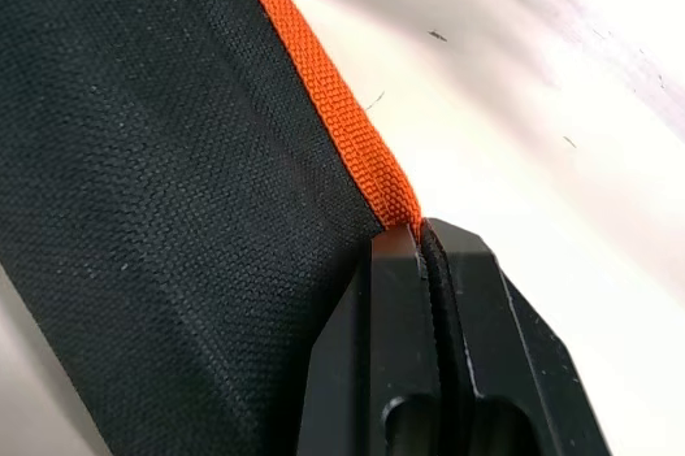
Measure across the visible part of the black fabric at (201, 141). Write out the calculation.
True size: about 6.9 cm
Endpoints: (0, 260), (331, 65)
Size in pixels = sqrt((331 - 0)^2 + (260 - 65)^2) = 384 px
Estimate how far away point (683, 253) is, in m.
0.181
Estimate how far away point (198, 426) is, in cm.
6.8
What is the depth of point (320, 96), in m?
0.106
